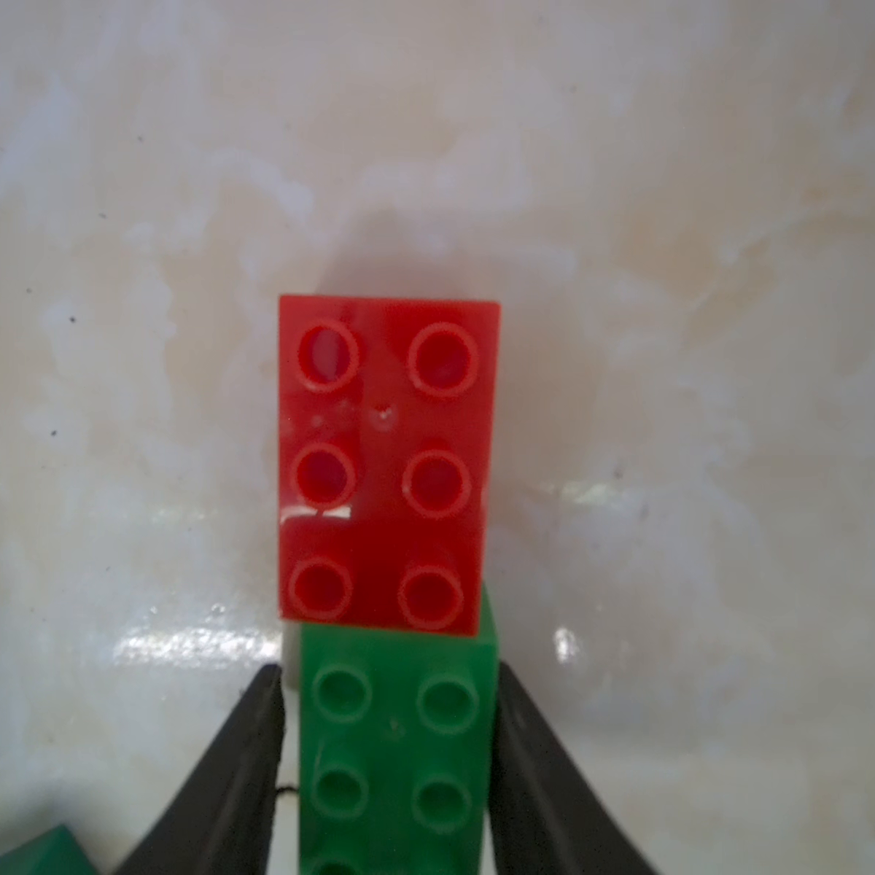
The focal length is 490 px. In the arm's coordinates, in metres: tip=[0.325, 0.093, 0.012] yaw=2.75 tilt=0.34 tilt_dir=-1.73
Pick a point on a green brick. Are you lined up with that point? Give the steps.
Green brick: pixel (394, 749)
Going straight down, the gripper lands at: (386, 703)
Gap right in the image ≈ 0.003 m
Gap up in the image ≈ 0.005 m, ignoring height (the point only appears below the landing spot because of the viewpoint)
Image right, in the arm's axes = (cos(yaw), sin(yaw)) = (cos(2.75), sin(2.75)) = (-0.924, 0.382)
Image up, in the arm's axes = (-sin(yaw), cos(yaw)) = (-0.382, -0.924)
Move = gap right × image right + gap up × image up = 0.003 × (-0.924, 0.382) + 0.005 × (-0.382, -0.924) = (-0.005, -0.003) m
Target = tip + move = (0.325, 0.093) + (-0.005, -0.003) = (0.320, 0.090) m
Length of the move = √((-0.005)² + (-0.003)²) = 0.006 m
Lined up (within 0.02 m)? 0.006 < 0.02, so yes
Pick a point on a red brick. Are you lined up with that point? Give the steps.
Red brick: pixel (389, 462)
Going straight down, the gripper lands at: (386, 703)
Gap right in the image ≈ 0.002 m
Gap up in the image ≈ 0.048 m
Image right, in the arm's axes = (cos(yaw), sin(yaw)) = (cos(2.75), sin(2.75)) = (-0.924, 0.382)
Image up, in the arm's axes = (-sin(yaw), cos(yaw)) = (-0.382, -0.924)
Move = gap right × image right + gap up × image up = 0.002 × (-0.924, 0.382) + 0.048 × (-0.382, -0.924) = (-0.020, -0.044) m
Target = tip + move = (0.325, 0.093) + (-0.020, -0.044) = (0.305, 0.049) m
Length of the move = √((-0.020)² + (-0.044)²) = 0.048 m
Lined up (within 0.02 m)? 0.048 ≥ 0.02, so no
